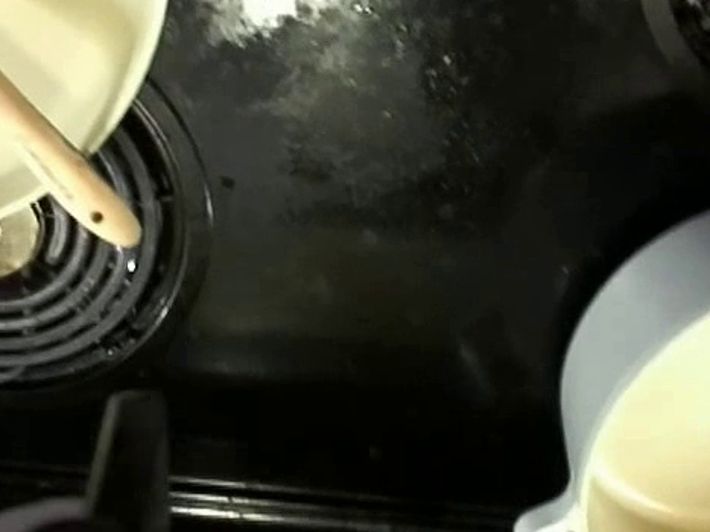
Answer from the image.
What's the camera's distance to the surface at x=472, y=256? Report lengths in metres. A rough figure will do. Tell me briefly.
0.62 m or so.
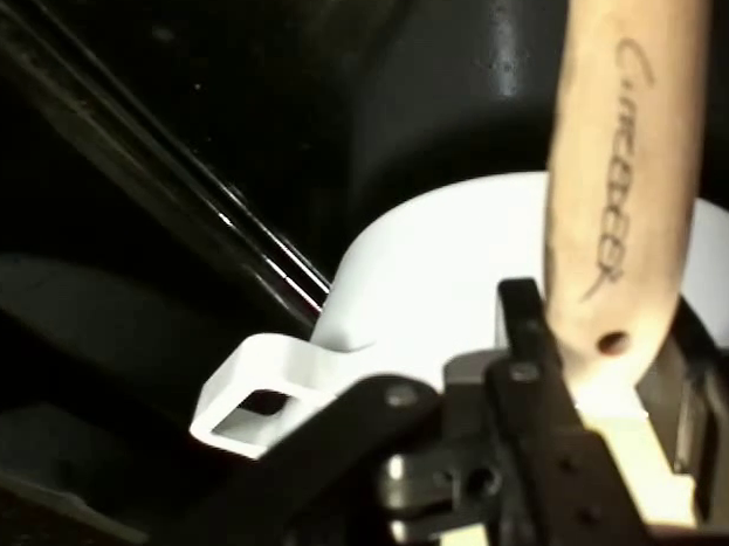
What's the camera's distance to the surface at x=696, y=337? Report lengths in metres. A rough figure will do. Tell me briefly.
0.14 m or so.
